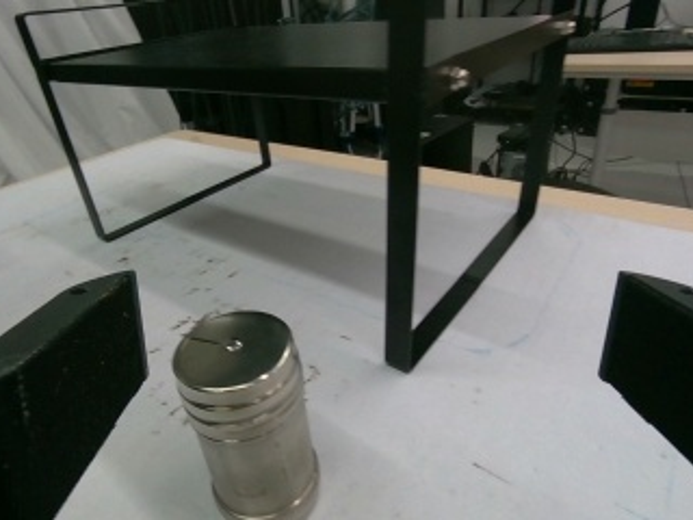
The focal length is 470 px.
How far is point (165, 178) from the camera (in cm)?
54.6
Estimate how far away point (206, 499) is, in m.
0.194
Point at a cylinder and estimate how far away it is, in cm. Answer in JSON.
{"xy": [243, 417], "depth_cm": 14.3}
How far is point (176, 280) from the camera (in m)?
0.346
